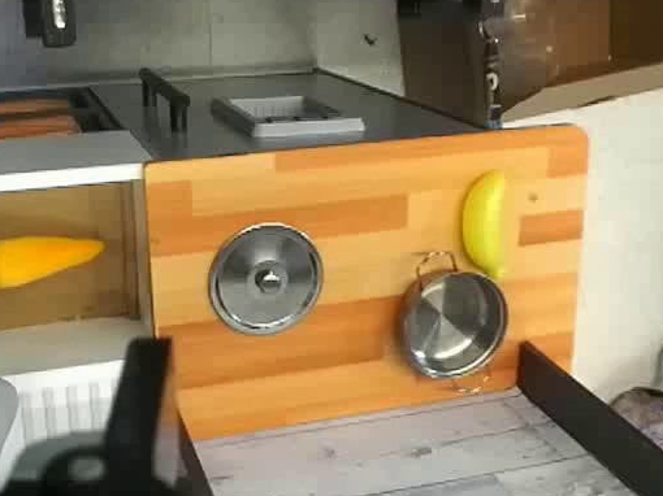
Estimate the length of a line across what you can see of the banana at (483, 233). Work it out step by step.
Actual size ≈ 8.5 cm
Edge pixels: (483, 270), (484, 175)
Size in pixels = √((484 − 483)² + (270 − 175)²) = 95 px
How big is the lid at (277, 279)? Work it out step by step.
Actual size ≈ 9.7 cm
Edge pixels: (208, 279), (321, 279)
Size in pixels = 321 − 208 = 113 px
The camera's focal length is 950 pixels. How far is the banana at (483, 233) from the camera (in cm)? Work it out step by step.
Depth = focal length × actual size / size in pixels = 950 × 8.5 / 95 = 85.0 cm
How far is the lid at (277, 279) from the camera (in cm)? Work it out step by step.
Depth = focal length × actual size / size in pixels = 950 × 9.7 / 113 = 81.5 cm
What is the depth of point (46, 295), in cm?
85.7
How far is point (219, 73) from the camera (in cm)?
135.8
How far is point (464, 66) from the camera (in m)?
1.150
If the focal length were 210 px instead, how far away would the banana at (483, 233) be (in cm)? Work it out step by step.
Depth = focal length × actual size / size in pixels = 210 × 8.5 / 95 = 18.8 cm
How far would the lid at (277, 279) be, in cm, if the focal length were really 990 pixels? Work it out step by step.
Depth = focal length × actual size / size in pixels = 990 × 9.7 / 113 = 85.0 cm
